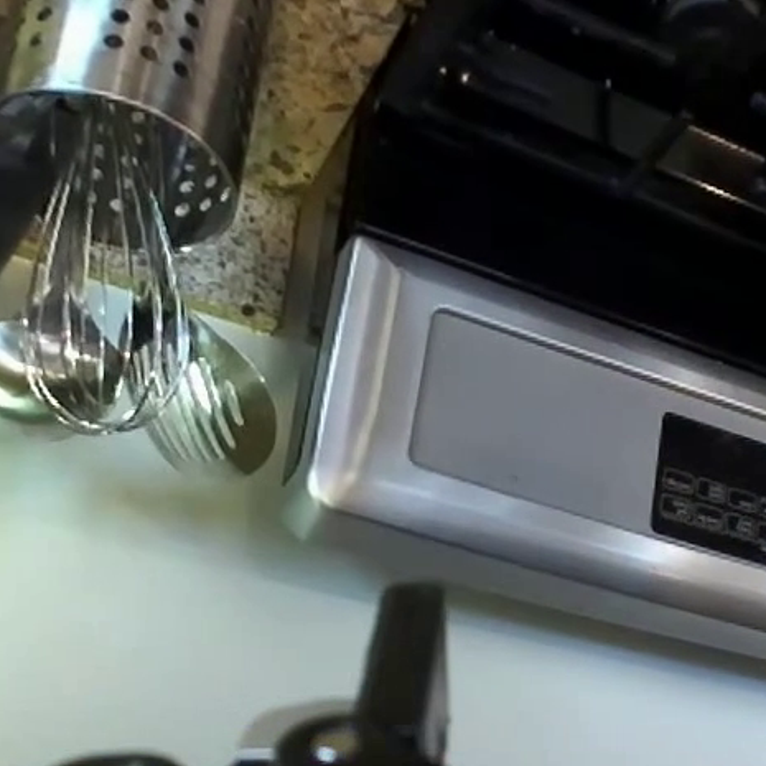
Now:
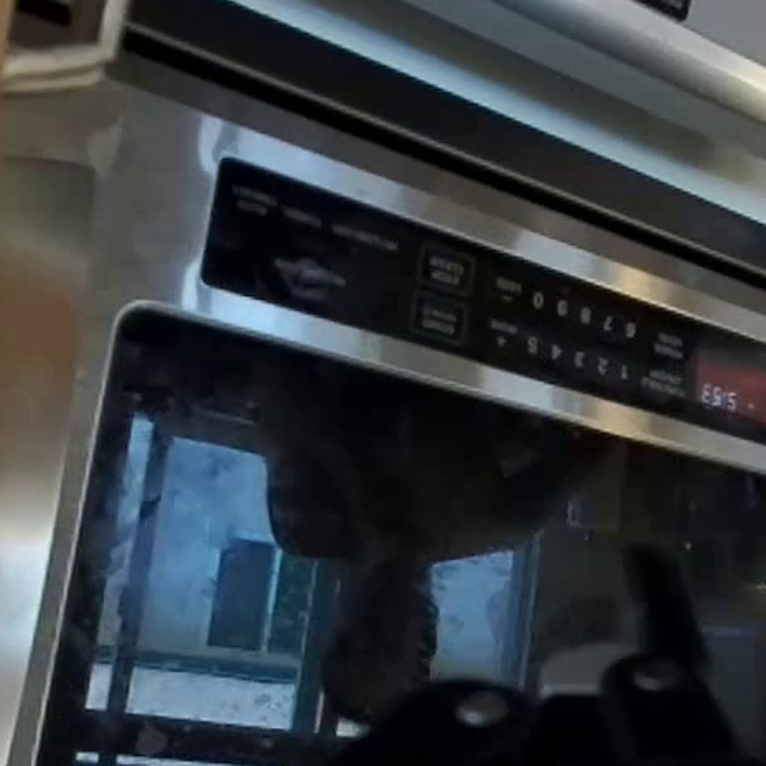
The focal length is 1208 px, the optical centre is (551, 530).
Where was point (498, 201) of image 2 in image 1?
out of view
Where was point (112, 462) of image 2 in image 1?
out of view
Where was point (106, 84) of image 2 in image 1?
out of view
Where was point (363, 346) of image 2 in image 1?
out of view
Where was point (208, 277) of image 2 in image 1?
out of view
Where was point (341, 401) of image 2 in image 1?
out of view
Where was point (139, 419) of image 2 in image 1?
out of view
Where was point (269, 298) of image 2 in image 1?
out of view
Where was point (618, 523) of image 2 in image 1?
out of view
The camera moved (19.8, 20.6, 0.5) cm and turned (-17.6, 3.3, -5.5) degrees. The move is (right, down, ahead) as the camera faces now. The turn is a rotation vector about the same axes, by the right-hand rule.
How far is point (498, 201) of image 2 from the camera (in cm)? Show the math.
Match in image 1: out of view, so can't triangulate
Depth: about 50.2 cm
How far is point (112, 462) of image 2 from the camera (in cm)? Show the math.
Match in image 1: out of view, so can't triangulate
Depth: about 42.5 cm
